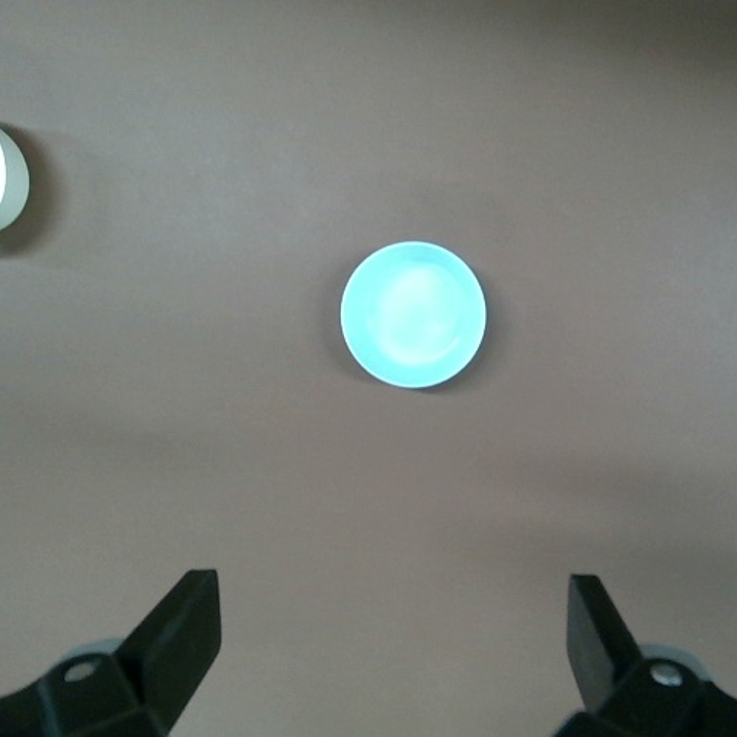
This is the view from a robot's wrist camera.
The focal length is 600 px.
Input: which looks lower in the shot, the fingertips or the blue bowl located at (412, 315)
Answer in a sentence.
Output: The fingertips are lower in the shot.
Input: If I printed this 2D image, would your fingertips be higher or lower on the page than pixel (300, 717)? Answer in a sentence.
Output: The fingertips are higher in the 2D image.
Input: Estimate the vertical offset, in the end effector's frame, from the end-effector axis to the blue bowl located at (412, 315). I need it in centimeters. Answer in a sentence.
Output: The gripper's vertical error to the blue bowl located at (412, 315), expressed in its own frame, is 6.6 centimeters up.
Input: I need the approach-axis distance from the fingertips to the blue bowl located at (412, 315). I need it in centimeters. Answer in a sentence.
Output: The fingertips would come level with the blue bowl located at (412, 315) after a forward move of 37.5 centimeters.
